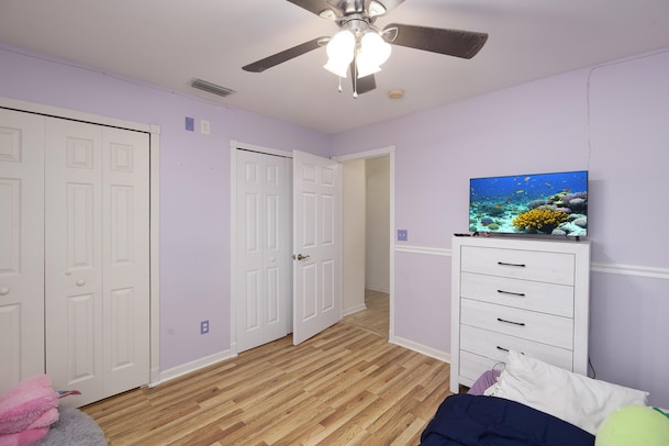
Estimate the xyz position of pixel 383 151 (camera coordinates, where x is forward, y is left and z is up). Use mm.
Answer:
(3371, -550, 801)

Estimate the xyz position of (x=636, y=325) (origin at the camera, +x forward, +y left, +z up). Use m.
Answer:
(1.99, -2.00, -0.68)

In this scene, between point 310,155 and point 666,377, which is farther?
point 310,155

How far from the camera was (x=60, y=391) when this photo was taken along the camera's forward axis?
2.06 meters

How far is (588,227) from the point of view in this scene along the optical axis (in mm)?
2167

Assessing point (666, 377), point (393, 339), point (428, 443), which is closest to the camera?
point (428, 443)

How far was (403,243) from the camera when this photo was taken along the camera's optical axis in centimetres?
322

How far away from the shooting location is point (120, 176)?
91.3 inches

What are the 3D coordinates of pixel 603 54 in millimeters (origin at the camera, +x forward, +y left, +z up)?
(1996, -1769, 1108)

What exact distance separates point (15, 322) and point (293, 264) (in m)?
2.05

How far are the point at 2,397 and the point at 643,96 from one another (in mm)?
4332

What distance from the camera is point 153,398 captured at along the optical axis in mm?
2286

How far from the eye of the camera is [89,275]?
2199mm

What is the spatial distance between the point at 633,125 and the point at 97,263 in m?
3.88

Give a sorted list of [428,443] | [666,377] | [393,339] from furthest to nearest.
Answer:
[393,339], [666,377], [428,443]

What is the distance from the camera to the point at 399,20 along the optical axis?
65.5 inches

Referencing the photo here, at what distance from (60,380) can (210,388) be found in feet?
3.24

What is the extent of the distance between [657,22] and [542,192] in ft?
3.52

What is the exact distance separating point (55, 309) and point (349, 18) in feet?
8.46

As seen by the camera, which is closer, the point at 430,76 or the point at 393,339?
the point at 430,76

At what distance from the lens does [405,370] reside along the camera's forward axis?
270 centimetres

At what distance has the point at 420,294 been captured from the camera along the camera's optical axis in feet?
10.1
